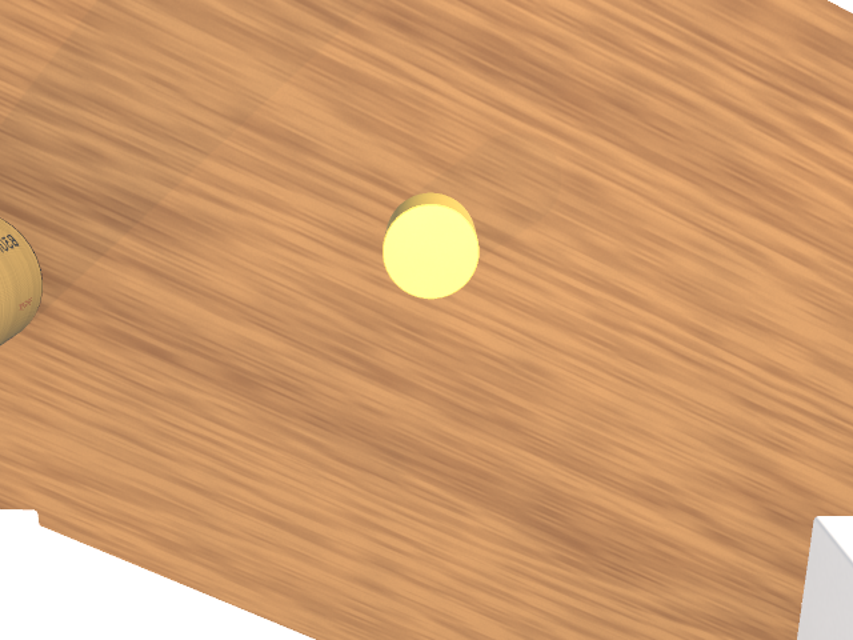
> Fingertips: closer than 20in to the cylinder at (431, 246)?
Yes
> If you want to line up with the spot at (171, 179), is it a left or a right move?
Left
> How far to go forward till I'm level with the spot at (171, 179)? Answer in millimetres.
242mm
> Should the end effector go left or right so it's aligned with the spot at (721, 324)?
Right
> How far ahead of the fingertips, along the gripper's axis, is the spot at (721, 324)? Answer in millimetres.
240mm
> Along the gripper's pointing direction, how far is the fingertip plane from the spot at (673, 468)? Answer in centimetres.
23.9cm
